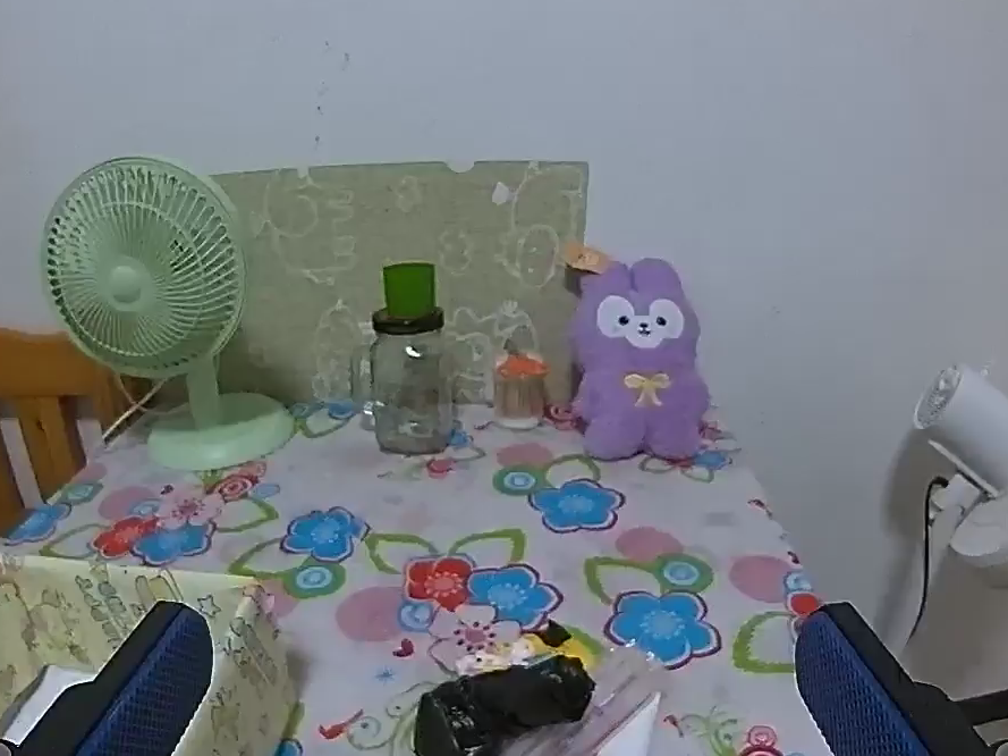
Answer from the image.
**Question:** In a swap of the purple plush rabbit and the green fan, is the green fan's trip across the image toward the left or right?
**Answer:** right

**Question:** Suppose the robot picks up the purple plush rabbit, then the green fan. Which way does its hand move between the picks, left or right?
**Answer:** left

